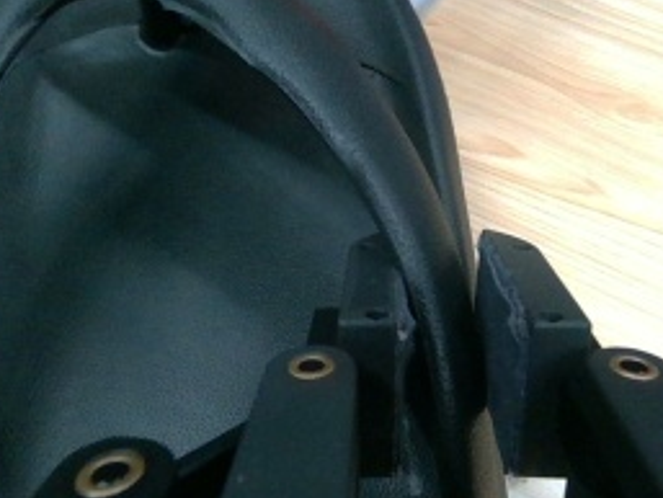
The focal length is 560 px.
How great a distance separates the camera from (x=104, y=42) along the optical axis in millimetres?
186

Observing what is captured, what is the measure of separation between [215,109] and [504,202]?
0.11 m

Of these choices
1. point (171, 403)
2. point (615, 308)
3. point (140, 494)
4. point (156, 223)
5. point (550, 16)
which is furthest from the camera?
point (550, 16)

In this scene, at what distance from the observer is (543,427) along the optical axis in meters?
0.07

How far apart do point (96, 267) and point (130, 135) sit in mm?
43

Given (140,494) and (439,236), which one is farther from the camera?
(439,236)

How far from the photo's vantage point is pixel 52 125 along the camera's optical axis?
0.573 ft

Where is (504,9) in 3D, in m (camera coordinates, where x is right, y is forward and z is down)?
(0.091, 0.287, -0.126)

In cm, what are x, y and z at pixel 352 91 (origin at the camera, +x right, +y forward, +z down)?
(0.4, 9.1, -2.5)

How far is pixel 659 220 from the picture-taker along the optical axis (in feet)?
0.68

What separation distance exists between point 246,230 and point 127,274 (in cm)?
3.3

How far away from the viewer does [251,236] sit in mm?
156

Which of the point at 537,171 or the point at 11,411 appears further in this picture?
the point at 537,171

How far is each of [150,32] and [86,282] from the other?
8.2 cm

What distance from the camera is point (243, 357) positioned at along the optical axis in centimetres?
14.1

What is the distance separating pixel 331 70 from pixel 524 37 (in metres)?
0.22

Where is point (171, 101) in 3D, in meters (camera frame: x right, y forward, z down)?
(-0.048, 0.176, -0.045)

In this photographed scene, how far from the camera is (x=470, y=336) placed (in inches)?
3.68

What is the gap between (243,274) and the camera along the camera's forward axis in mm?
151

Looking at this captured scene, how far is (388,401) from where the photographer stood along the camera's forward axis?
0.255 ft

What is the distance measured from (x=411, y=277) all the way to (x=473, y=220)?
0.12 metres

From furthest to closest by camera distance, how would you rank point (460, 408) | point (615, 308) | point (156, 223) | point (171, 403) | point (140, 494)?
point (615, 308) → point (156, 223) → point (171, 403) → point (460, 408) → point (140, 494)
